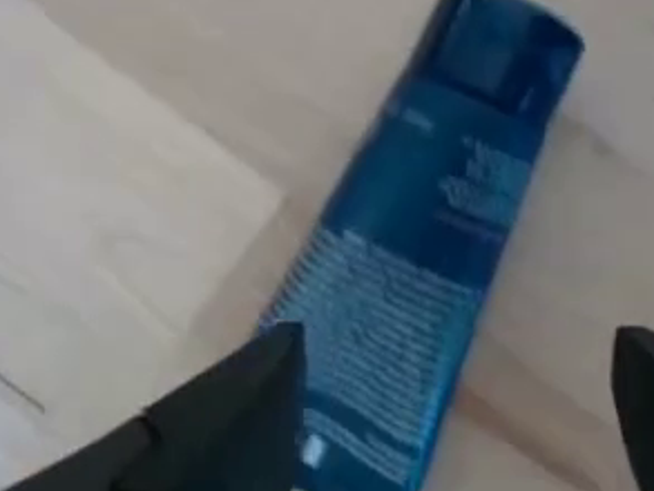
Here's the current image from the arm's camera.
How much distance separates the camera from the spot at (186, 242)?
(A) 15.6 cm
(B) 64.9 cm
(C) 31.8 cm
(A)
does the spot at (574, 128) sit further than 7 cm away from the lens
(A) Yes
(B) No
(A)
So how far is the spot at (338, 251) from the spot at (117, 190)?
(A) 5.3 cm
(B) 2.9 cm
(A)
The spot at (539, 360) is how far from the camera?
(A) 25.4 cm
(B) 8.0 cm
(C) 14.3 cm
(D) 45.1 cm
(C)
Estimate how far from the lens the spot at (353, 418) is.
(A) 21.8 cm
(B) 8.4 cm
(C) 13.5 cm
(C)
